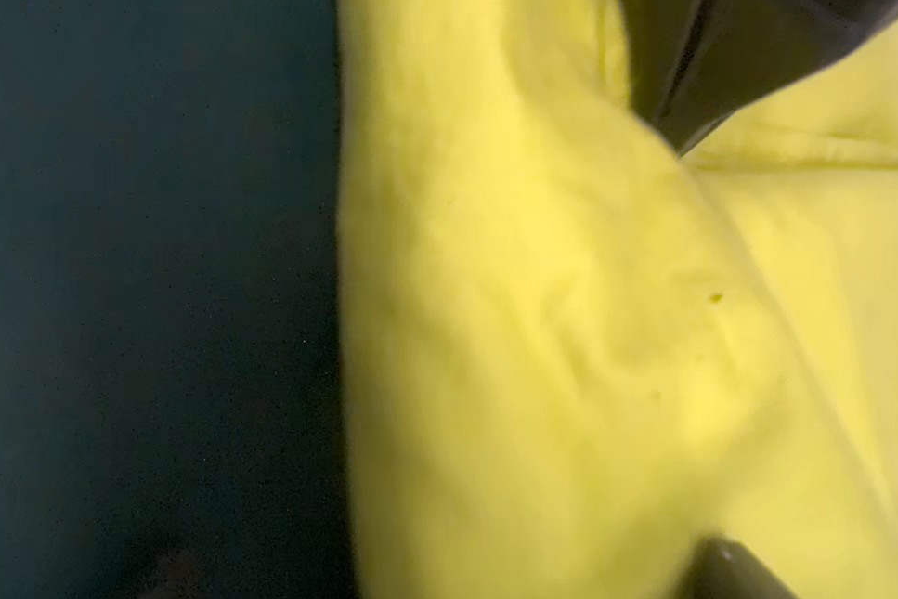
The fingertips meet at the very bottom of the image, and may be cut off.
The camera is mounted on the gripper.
My camera shows the cloth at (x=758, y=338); should I move up or down in this frame to point straight at it?

up

How far left or right of the fingertips is the cloth? Answer in centimeters. Roughly is fine.

right by 6

Report the depth value at the cloth. Answer in centimeters. Roughly is fine. Just the number.

11

